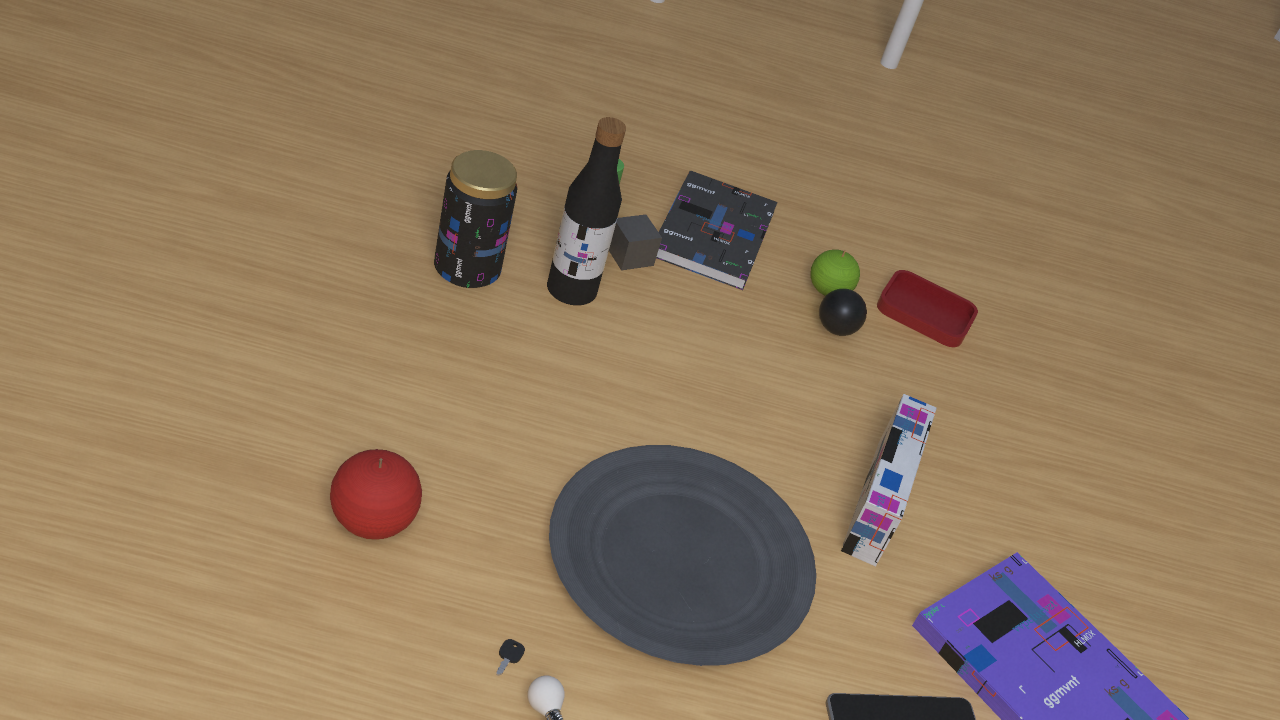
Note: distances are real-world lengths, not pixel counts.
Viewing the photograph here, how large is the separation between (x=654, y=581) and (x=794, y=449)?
0.261 m

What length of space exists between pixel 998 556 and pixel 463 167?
70.4 cm

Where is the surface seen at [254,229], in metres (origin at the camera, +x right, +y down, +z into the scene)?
(-0.437, -0.148, 1.542)

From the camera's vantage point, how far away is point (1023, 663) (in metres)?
1.306

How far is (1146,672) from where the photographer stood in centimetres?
136.2

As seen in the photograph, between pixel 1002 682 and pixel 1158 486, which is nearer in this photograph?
pixel 1002 682

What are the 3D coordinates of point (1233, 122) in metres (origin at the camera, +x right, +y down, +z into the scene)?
(0.985, -0.394, 2.256)

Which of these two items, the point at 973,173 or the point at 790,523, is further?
the point at 973,173

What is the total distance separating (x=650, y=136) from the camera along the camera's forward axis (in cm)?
185.1

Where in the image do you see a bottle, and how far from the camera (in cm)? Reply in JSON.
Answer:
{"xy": [588, 220], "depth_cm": 148.4}

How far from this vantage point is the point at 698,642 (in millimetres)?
1254

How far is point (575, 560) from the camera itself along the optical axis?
4.231ft

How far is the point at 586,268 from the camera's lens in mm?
1532

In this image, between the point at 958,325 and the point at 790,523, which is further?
the point at 958,325

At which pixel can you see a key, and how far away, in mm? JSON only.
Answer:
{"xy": [510, 654], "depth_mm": 1210}

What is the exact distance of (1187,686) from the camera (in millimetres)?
1361

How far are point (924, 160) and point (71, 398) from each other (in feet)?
3.943

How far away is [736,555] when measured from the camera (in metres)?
1.349

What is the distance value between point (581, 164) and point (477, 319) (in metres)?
0.345
